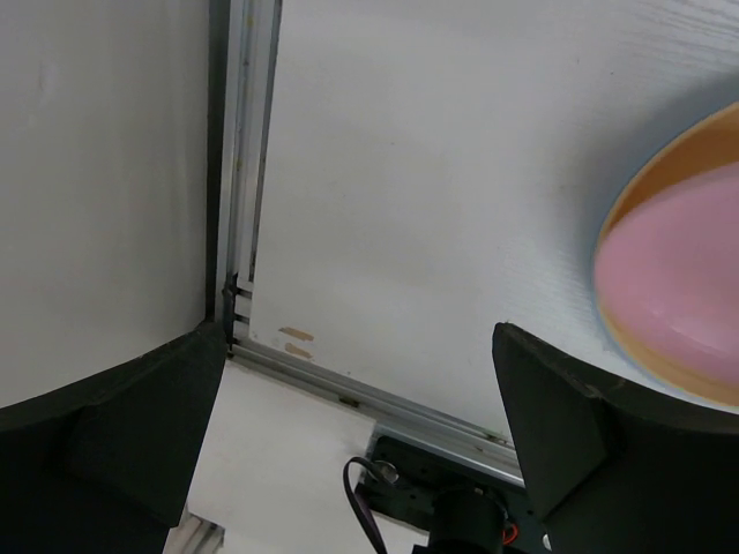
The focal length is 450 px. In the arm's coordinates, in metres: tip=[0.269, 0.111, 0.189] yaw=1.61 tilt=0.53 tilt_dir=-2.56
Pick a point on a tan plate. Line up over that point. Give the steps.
Tan plate: pixel (707, 147)
Spot straight below the gripper: (440, 200)
Offset right in the picture ≈ 0.143 m
Offset up in the picture ≈ 0.042 m
Picture right, in the arm's axes = (cos(yaw), sin(yaw)) = (cos(1.61), sin(1.61)) = (-0.039, 0.999)
Picture up, in the arm's axes = (-sin(yaw), cos(yaw)) = (-0.999, -0.039)
Move = offset right × picture right + offset up × picture up = 0.143 × (-0.039, 0.999) + 0.042 × (-0.999, -0.039) = (-0.048, 0.141) m
Goal = tip + move = (0.269, 0.111) + (-0.048, 0.141) = (0.221, 0.252) m
Length of the move = √((-0.048)² + 0.141²) = 0.149 m
Lined up before the move (within 0.02 m)? 0.149 ≥ 0.02, so no
